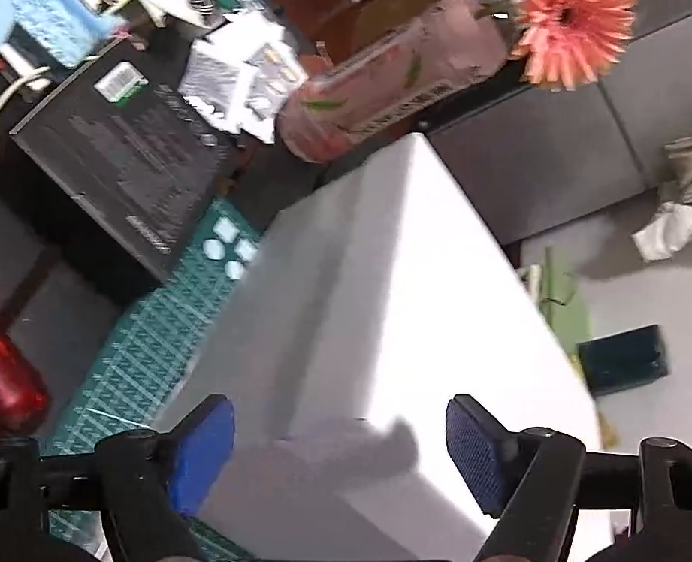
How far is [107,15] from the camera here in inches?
10.72

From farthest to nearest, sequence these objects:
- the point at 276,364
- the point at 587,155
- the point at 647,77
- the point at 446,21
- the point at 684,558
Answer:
the point at 587,155 > the point at 647,77 > the point at 446,21 > the point at 276,364 > the point at 684,558

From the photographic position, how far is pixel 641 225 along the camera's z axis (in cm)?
162.7

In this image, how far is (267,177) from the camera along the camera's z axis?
1.301ft

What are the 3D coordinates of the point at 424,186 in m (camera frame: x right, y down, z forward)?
(0.043, -0.052, 0.302)

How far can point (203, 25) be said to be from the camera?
0.326 m

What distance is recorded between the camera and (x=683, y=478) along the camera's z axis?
0.080 meters

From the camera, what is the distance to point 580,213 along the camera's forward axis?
5.851ft

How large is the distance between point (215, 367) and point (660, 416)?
1.291 metres

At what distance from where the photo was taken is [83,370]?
24.4 cm

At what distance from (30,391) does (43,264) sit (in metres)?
0.074

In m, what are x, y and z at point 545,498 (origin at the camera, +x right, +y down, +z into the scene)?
(0.031, 0.034, 0.078)

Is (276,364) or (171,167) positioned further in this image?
(171,167)

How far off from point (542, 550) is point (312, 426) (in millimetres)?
117

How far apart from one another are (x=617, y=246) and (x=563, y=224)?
272 mm

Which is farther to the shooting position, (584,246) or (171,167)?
(584,246)

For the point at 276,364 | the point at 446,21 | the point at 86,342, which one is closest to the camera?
the point at 276,364

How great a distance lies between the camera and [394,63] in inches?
14.27

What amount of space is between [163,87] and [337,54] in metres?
1.443

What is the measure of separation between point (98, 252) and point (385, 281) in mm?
133

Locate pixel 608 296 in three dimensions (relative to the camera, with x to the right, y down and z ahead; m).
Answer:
(0.798, 0.048, 1.575)

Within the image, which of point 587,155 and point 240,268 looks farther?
point 587,155

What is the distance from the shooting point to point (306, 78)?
1.481ft
